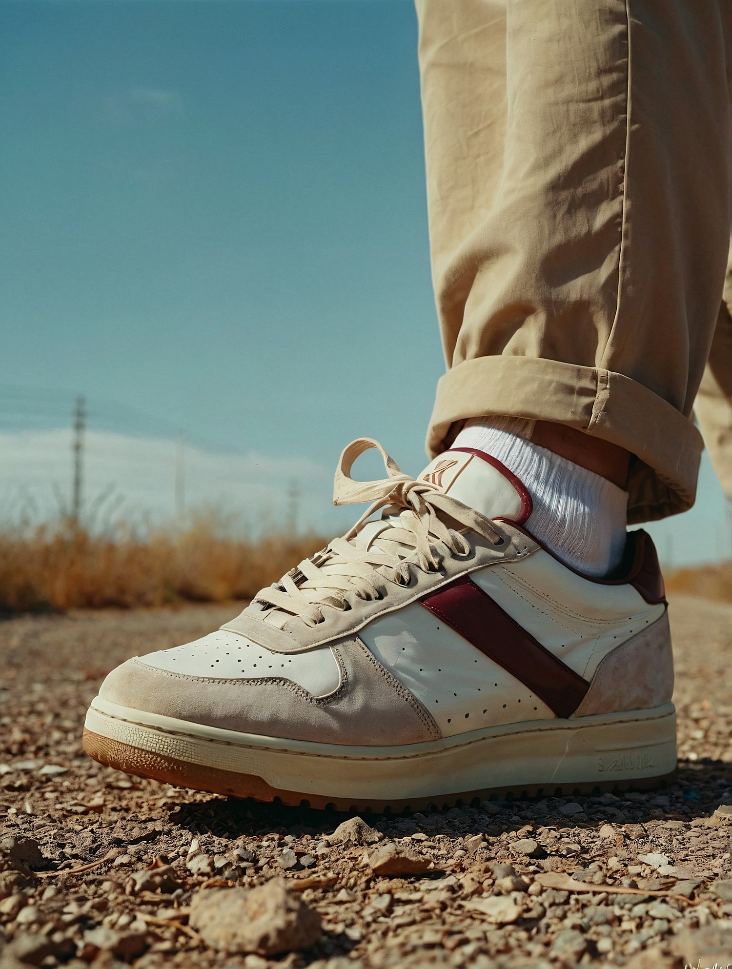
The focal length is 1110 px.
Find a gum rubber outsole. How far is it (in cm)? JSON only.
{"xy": [268, 796], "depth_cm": 51.6}
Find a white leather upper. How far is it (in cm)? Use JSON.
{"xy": [444, 651], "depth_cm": 54.9}
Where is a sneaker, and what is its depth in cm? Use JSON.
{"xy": [413, 662], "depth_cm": 54.3}
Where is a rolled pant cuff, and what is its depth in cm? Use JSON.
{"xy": [585, 414], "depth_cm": 55.4}
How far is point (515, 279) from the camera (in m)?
0.562
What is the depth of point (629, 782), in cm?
59.1
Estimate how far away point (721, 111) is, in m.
0.586
